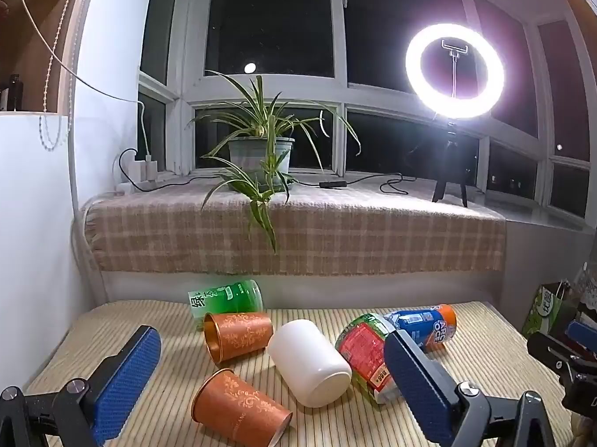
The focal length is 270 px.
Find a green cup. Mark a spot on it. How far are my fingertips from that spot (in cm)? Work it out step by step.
Where the fingertips would meet: at (269, 324), depth ≈ 13.1 cm
Green cup: at (227, 299), depth ≈ 42.2 cm
Ahead = object depth − fingertip depth = 42.2 − 13.1 = 29.1 cm
Right of the fingertips ≈ -6.6 cm
Down from the fingertips ≈ 3.7 cm
Straight-line distance = √(ahead² + right² + down²) = √(29.1² + (-6.6)² + 3.7²) = 30.1 cm
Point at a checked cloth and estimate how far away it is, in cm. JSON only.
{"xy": [295, 235], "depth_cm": 46.5}
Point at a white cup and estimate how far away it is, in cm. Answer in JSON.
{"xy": [311, 362], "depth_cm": 27.2}
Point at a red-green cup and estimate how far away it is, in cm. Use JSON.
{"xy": [365, 358], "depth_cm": 28.3}
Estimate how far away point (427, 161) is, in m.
1.157
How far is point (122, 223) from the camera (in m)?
0.453
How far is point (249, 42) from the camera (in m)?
0.951
